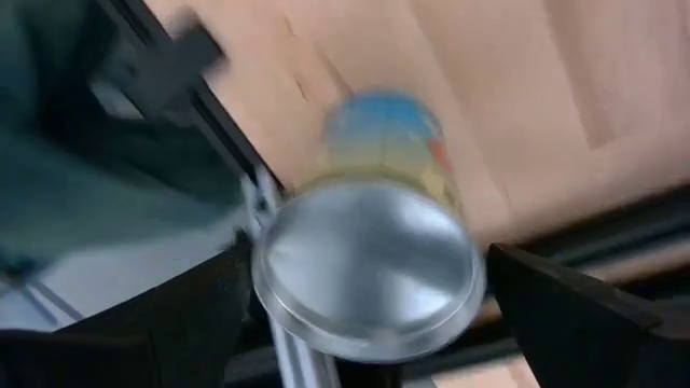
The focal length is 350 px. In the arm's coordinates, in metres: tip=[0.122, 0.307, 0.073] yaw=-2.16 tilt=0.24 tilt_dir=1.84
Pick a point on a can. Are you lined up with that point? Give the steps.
Can: at (371, 268)
Going straight down, the gripper lands at: (376, 256)
Offset right in the image ≈ -0.001 m
Offset up in the image ≈ 0.009 m, ignoring height (the point only appears below the landing spot because of the viewpoint)
Image right, in the arm's axes = (cos(yaw), sin(yaw)) = (cos(-2.16), sin(-2.16)) = (-0.556, -0.831)
Image up, in the arm's axes = (-sin(yaw), cos(yaw)) = (0.831, -0.556)
Move = offset right · image right + offset up · image up = -0.001 · (-0.556, -0.831) + 0.009 · (0.831, -0.556) = (0.008, -0.004) m
Goal = tip + move = (0.122, 0.307) + (0.008, -0.004) = (0.130, 0.303) m
Length of the move = √(0.008² + (-0.004)²) = 0.009 m
Lined up (within 0.02 m)? 0.009 < 0.02, so yes
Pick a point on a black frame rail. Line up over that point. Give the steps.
Black frame rail: at (223, 126)
Going straight down, the gripper lands at: (376, 256)
Offset right in the image ≈ -0.086 m
Offset up in the image ≈ 0.010 m
Image right, in the arm's axes = (cos(yaw), sin(yaw)) = (cos(-2.16), sin(-2.16)) = (-0.556, -0.831)
Image up, in the arm's axes = (-sin(yaw), cos(yaw)) = (0.831, -0.556)
Move = offset right · image right + offset up · image up = -0.086 · (-0.556, -0.831) + 0.010 · (0.831, -0.556) = (0.056, 0.066) m
Goal = tip + move = (0.122, 0.307) + (0.056, 0.066) = (0.178, 0.373) m
Length of the move = √(0.056² + 0.066²) = 0.087 m
Lined up to begin with (within 0.02 m)? 0.087 ≥ 0.02, so no
